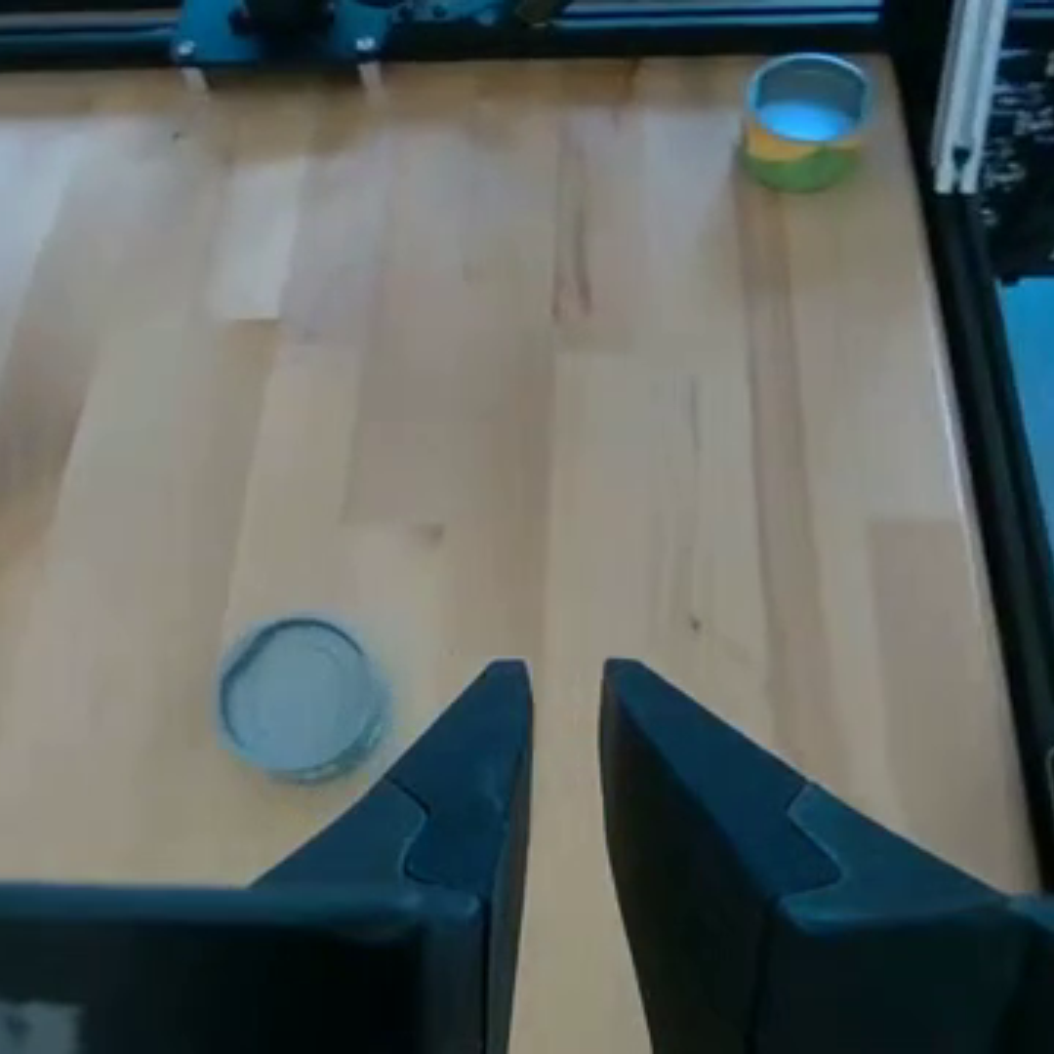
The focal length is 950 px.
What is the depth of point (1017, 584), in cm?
40.1
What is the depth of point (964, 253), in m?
0.480
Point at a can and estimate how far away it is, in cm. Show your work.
Position in the image: (809, 89)
Opposite edges: (746, 119), (863, 126)
Span in pixels = √((863 - 746)² + (126 - 119)²) = 117 px
Real span ≈ 6.2 cm
Depth = focal length × real span / span in pixels = 950 × 6.2 / 117 = 50.3 cm
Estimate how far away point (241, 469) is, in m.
0.456
